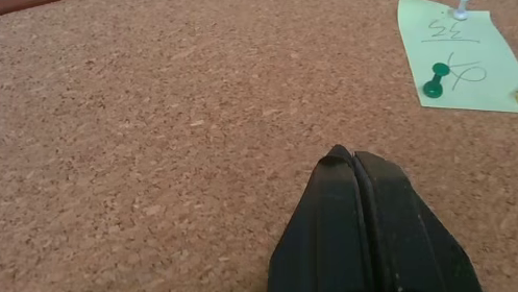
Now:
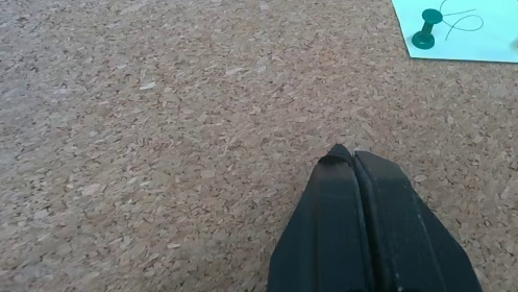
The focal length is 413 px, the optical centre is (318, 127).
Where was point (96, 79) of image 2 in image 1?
[153, 116]
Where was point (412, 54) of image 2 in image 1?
[423, 102]
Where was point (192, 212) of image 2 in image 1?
[238, 231]
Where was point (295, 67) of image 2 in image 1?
[322, 109]
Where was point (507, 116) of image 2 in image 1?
[505, 157]
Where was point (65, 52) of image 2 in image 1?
[126, 92]
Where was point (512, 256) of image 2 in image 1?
[508, 277]
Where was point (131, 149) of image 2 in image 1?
[186, 177]
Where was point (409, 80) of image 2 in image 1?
[420, 124]
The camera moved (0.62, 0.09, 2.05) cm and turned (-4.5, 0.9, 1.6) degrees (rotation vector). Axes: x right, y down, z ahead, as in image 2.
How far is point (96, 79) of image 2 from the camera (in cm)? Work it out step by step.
Same point in image 1: (153, 116)
Lens distortion: small
With the camera's turn undone = (153, 116) rotated by (4.5, -0.9, -1.6) degrees = (144, 88)
Shift in x = 144 − 96 = 48 px
Pixels from centre = 144 − 318 = -174 px
Depth = (focal length × move right − pixels from centre × move ahead) ÷ shift = (413 × 0.62 − (-174) × 2.05) ÷ 48 = (256.06 − (-356.7)) ÷ 48 = 612.76 ÷ 48 = 12.8 cm
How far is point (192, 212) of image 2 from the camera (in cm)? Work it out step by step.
Same point in image 1: (238, 231)
Lens distortion: small
With the camera's turn undone = (238, 231) rotated by (4.5, -0.9, -1.6) degrees = (235, 200)
Shift in x = 235 − 192 = 43 px
Pixels from centre = 235 − 318 = -83 px
Depth = (focal length × move right − pixels from centre × move ahead) ÷ shift = (413 × 0.62 − (-83) × 2.05) ÷ 43 = (256.06 − (-170.15)) ÷ 43 = 426.21 ÷ 43 = 9.9 cm
